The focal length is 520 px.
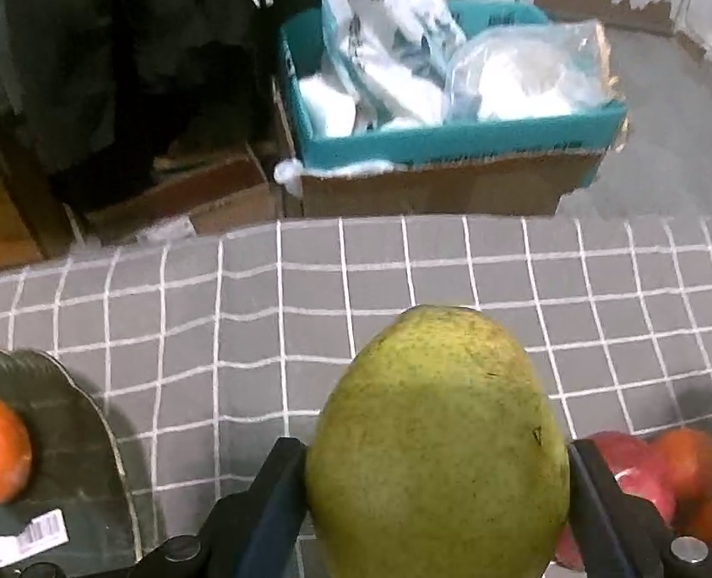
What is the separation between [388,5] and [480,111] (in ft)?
0.48

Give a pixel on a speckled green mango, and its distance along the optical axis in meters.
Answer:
[438,476], 0.085 meters

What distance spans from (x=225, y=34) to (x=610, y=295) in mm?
466

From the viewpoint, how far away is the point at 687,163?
1.03 metres

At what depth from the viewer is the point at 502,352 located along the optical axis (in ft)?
0.34

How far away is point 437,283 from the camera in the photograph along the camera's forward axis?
1.072ft

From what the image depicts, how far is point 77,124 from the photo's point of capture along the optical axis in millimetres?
473

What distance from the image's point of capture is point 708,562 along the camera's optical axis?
57 millimetres

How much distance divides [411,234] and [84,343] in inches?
8.96

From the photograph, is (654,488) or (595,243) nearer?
(654,488)

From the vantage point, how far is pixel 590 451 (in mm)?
95

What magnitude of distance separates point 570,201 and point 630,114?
0.46 m

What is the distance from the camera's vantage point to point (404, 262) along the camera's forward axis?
0.33 meters

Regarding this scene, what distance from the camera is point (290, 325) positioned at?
29.8 centimetres

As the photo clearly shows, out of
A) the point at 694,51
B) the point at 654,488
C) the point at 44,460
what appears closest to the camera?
the point at 654,488

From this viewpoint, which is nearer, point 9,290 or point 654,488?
point 654,488

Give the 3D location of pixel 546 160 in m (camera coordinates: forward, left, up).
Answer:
(0.520, -0.202, 0.141)

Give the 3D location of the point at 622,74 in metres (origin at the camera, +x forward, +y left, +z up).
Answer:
(1.269, -0.748, 0.639)
